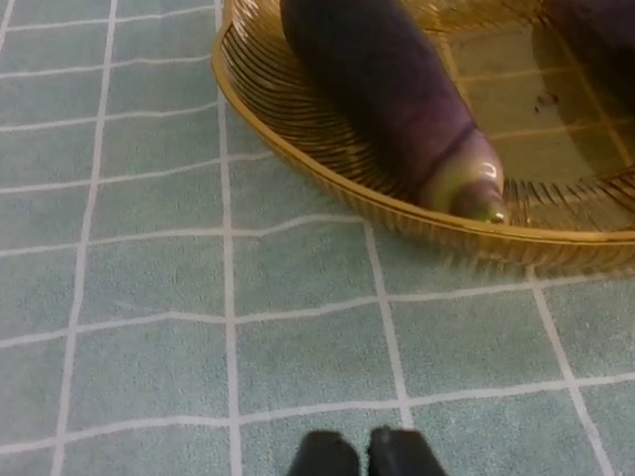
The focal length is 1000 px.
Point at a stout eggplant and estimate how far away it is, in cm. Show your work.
Position in the image: (362, 48)
Opposite edges: (356, 129), (439, 59)
Size in the image = √((439 − 356)² + (129 − 59)²) = 109 px
Actual size ≈ 3.7 cm
Depth = focal length × actual size ÷ size in the image = 1000 × 3.7 ÷ 109 = 33.9 cm
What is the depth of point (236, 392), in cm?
28.4
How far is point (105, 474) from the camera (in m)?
0.266
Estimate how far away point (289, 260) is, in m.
0.324
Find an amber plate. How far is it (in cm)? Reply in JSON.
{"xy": [624, 206], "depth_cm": 33.5}
